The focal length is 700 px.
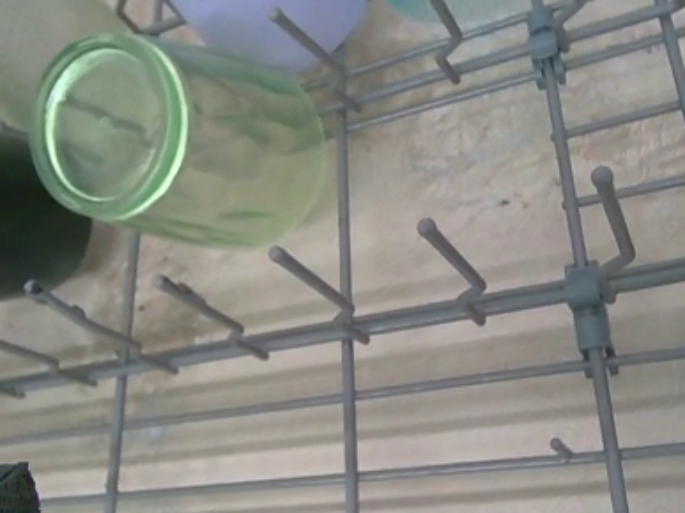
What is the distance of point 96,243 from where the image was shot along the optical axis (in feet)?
1.29

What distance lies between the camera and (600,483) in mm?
238

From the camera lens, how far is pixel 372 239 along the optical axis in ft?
1.03

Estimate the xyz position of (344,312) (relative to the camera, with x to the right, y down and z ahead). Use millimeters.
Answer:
(1, 21, 267)

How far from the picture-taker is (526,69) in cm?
31.3

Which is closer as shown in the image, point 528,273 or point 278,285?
point 528,273

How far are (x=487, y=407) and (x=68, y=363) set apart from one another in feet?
0.74

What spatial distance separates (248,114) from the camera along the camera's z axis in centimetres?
25.4

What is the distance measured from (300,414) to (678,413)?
0.15m

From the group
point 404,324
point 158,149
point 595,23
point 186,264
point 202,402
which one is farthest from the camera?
point 186,264

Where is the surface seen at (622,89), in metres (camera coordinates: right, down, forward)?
(0.117, -0.070, 0.289)

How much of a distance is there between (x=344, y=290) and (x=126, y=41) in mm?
125

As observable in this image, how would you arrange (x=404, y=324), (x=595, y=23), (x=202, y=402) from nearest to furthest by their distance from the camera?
(x=404, y=324), (x=595, y=23), (x=202, y=402)

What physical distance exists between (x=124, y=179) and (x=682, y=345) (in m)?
0.20

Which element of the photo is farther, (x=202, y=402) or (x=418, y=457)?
(x=202, y=402)

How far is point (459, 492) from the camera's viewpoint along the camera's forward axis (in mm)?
258

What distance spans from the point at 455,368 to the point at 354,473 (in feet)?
0.20

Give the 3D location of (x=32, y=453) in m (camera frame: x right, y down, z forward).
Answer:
(-0.158, 0.101, 0.356)

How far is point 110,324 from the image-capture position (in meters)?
0.36

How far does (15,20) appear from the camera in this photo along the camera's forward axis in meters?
0.28

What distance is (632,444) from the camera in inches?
9.39

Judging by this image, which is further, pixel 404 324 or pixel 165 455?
pixel 165 455

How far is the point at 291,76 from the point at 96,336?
0.568 feet
